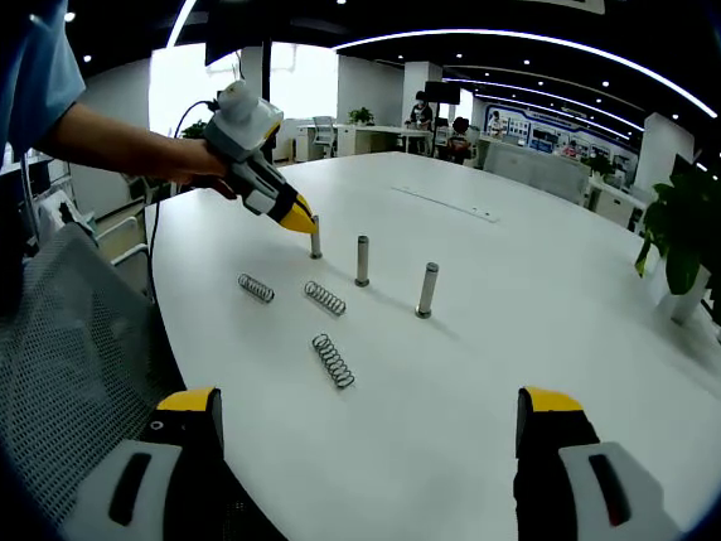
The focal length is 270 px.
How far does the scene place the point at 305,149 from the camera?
431.5cm

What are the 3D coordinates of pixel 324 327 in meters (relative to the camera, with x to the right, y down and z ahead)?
(-0.034, 0.054, 0.248)

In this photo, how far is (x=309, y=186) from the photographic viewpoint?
667 mm

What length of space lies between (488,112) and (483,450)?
7.197 meters

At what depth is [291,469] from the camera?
5.21 inches

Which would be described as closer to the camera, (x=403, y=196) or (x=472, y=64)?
(x=403, y=196)

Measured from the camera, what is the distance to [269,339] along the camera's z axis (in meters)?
0.230

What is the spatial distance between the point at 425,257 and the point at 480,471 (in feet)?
0.921

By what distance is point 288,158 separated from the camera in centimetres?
456.1

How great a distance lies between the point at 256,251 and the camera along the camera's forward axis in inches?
14.45

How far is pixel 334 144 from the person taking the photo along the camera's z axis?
4057 millimetres

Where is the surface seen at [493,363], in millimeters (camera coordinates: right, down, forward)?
(119, 84, 207)

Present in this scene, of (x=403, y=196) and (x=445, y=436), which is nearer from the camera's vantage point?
(x=445, y=436)

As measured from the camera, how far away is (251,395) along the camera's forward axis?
17.9 centimetres

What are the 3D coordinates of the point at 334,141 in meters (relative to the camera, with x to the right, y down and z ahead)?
(-0.441, -2.118, 4.021)

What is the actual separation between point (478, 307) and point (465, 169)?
0.923 m

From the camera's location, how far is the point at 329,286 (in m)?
0.301

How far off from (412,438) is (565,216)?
778 millimetres

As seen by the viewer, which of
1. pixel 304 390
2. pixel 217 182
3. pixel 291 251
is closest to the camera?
pixel 304 390

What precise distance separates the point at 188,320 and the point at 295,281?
134mm

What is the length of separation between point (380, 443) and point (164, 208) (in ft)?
2.365

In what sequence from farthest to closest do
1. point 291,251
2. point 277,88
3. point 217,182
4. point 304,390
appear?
point 277,88 → point 291,251 → point 217,182 → point 304,390
